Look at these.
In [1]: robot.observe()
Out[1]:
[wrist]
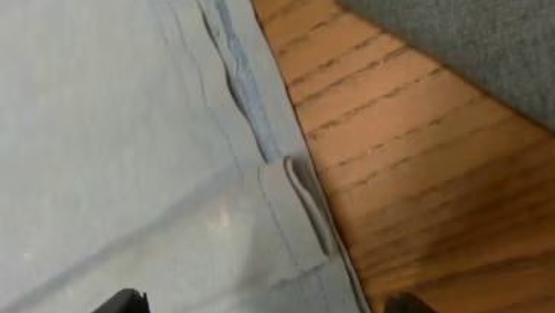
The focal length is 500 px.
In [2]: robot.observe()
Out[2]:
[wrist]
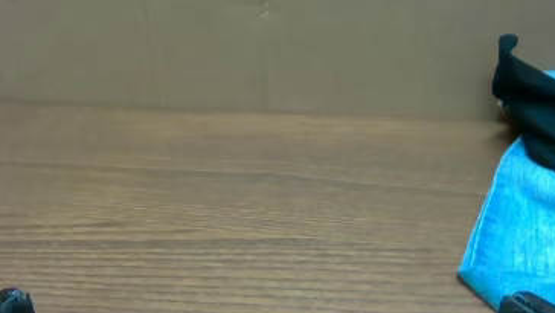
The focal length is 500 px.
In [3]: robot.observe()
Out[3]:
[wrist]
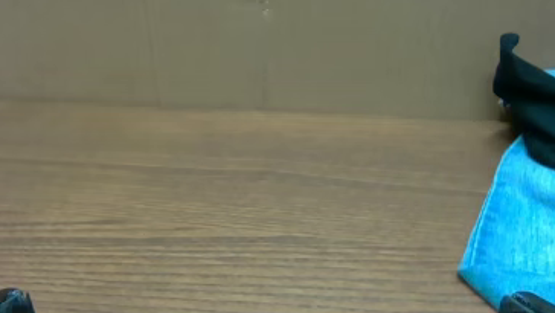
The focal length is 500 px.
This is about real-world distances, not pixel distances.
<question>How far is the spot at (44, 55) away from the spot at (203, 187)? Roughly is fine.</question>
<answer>~34 cm</answer>
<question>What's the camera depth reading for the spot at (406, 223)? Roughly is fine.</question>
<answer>~43 cm</answer>
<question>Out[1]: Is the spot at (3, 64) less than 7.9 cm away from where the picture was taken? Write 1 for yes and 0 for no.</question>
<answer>0</answer>
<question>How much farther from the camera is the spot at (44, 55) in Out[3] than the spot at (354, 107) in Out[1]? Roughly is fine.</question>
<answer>50 cm</answer>
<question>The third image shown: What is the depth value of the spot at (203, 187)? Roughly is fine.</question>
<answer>~48 cm</answer>
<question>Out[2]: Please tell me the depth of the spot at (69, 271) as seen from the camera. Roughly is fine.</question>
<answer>~38 cm</answer>
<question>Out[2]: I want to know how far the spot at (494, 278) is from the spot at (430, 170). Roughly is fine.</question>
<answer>~17 cm</answer>
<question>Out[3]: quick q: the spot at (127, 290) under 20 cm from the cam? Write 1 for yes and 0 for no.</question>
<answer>0</answer>
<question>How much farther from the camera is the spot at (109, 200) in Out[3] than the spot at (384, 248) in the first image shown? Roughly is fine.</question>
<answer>31 cm</answer>
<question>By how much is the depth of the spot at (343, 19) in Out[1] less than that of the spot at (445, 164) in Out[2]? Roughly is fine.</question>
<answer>36 cm</answer>
